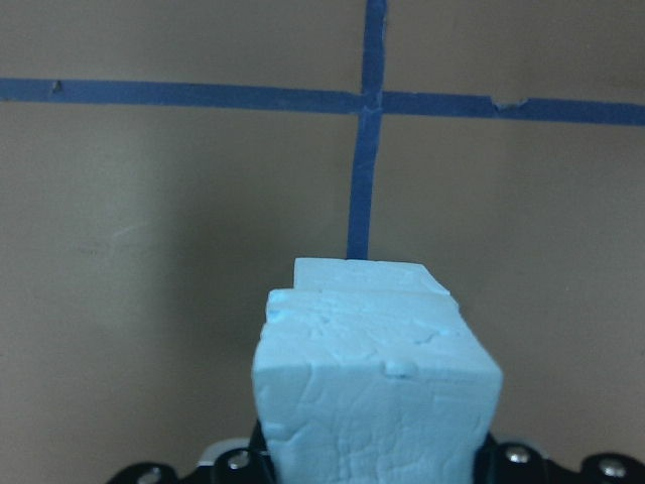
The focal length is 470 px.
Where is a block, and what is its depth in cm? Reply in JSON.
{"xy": [377, 387], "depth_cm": 11.7}
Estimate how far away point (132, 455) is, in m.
0.243
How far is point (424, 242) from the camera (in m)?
0.222
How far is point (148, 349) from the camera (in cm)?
23.1
